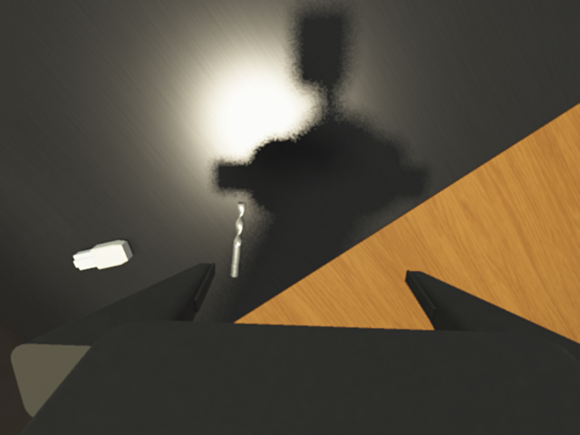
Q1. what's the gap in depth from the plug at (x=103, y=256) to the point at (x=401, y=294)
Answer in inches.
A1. Roughly 41.1 inches farther from the camera.

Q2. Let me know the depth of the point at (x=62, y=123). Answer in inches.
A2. That's 8.9 inches.

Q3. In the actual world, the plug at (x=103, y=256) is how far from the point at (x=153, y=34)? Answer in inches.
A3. Best guess: 6.1 inches.

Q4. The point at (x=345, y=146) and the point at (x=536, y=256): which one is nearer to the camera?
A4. The point at (x=345, y=146) is the nearer one.

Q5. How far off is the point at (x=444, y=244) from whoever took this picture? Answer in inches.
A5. It's about 48.0 inches away.

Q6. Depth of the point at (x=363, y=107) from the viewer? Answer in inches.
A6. Looks like 8.8 inches.

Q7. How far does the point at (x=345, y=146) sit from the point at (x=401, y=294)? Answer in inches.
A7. Roughly 46.2 inches.

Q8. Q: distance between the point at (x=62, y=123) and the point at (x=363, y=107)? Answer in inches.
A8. ~7.9 inches

